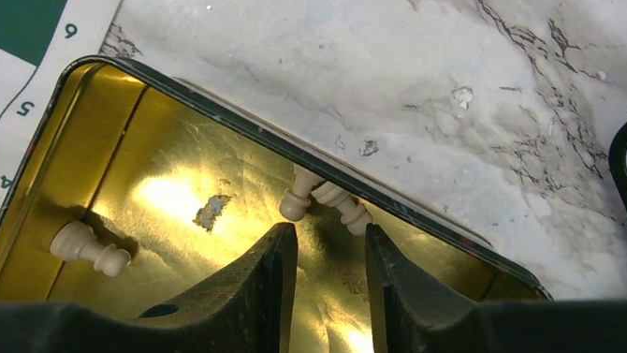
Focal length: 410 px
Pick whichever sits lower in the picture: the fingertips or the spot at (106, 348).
the spot at (106, 348)
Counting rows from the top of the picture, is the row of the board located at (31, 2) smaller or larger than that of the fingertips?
smaller
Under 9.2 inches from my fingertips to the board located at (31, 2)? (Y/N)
Y
